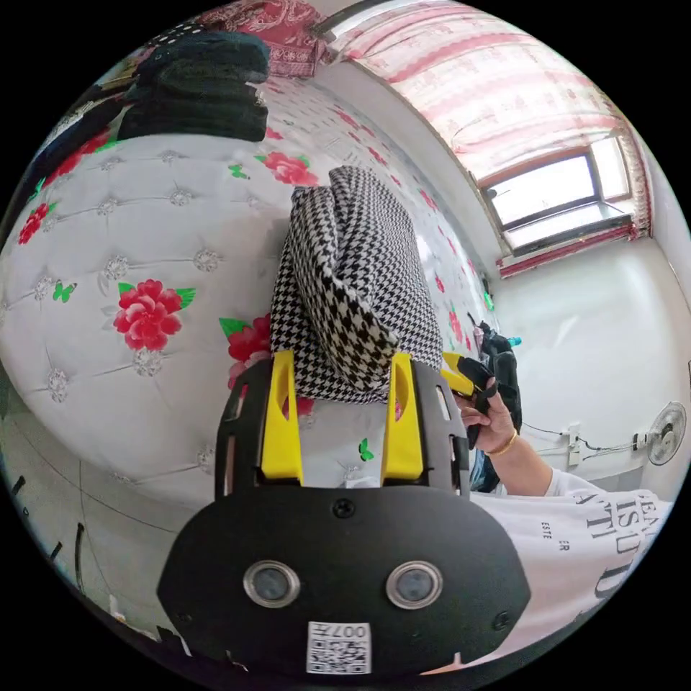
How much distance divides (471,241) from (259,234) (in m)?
2.13

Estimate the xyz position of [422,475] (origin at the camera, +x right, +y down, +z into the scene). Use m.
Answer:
(0.026, 0.044, 0.062)

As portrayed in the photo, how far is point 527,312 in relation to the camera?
5.042 feet

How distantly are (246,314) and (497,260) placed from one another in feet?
7.97

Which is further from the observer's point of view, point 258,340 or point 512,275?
point 512,275

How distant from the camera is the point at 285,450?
6.8cm

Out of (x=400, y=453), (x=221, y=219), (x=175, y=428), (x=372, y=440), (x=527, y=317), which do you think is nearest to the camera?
(x=400, y=453)

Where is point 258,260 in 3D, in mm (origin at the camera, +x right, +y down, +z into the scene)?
(-121, -123, 240)

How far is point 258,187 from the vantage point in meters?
0.26

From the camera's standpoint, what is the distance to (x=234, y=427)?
0.238 ft

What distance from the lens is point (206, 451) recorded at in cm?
16.1

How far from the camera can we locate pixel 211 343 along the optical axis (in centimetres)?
18.7

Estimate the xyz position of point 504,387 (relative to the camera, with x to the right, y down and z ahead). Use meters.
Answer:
(0.743, 0.165, 0.792)

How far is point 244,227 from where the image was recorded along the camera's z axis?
23.1cm

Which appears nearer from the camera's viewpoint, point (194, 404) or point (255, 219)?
point (194, 404)

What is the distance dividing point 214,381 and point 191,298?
0.311 ft

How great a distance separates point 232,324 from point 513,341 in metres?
1.94

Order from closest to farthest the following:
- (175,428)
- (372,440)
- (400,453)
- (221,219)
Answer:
(400,453), (175,428), (221,219), (372,440)

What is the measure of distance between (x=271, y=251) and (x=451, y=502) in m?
0.32

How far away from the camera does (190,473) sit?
5.53 inches

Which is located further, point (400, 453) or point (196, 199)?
point (196, 199)

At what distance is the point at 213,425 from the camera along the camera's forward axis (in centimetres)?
17.1

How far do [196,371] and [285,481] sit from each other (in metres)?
0.17
